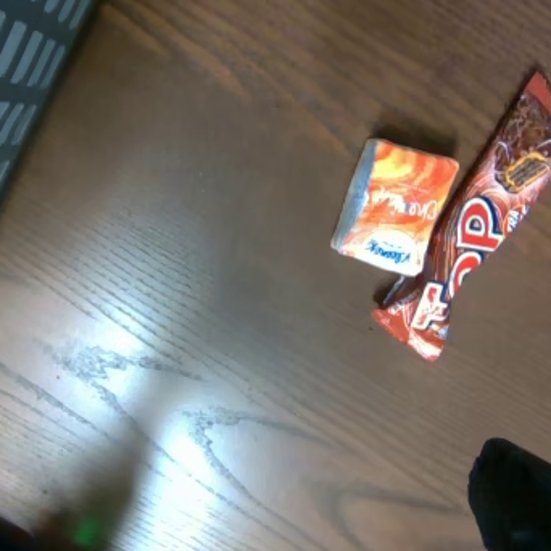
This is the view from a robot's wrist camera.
<question>Looking at the orange packet near (401, 179), how wide is it?
A) 5.4 cm B) 8.3 cm</question>
<answer>A</answer>
<question>Compute the depth of the orange packet near (401, 179) in camera coordinates.
A) 48.1 cm B) 30.8 cm</question>
<answer>B</answer>
